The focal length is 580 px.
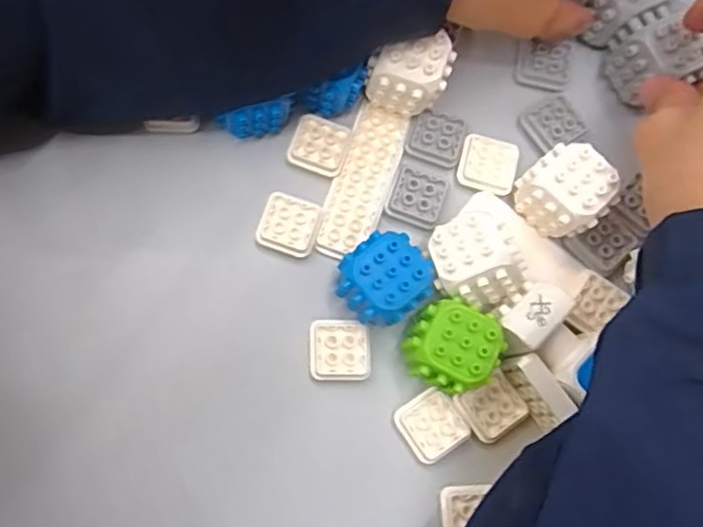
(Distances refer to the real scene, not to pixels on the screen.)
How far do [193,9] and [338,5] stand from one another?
0.181ft

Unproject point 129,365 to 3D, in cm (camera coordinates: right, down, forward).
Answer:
(-10.3, 4.8, 25.8)

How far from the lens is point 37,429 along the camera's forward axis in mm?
241

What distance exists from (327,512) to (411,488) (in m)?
0.040

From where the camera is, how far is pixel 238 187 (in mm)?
285

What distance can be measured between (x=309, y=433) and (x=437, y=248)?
10.2cm

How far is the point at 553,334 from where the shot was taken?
270mm

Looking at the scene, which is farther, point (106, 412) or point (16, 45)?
point (106, 412)

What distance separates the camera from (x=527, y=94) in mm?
326

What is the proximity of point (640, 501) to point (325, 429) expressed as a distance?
0.130m

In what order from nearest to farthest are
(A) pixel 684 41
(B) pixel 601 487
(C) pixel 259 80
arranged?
(B) pixel 601 487, (C) pixel 259 80, (A) pixel 684 41

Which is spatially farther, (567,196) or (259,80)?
(567,196)

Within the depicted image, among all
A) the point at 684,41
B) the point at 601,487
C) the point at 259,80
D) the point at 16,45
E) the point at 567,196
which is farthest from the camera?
the point at 684,41

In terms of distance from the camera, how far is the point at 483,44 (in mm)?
326

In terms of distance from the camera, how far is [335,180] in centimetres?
29.2

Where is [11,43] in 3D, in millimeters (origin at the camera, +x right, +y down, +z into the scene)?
(-126, -82, 203)

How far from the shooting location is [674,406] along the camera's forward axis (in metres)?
0.184

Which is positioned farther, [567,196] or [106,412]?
[567,196]

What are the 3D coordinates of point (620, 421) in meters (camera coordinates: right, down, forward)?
(0.078, 0.047, 0.186)

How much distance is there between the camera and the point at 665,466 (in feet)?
0.585

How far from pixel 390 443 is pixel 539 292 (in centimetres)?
9.4

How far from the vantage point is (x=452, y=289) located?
26.2 centimetres

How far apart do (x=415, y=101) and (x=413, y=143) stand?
24mm
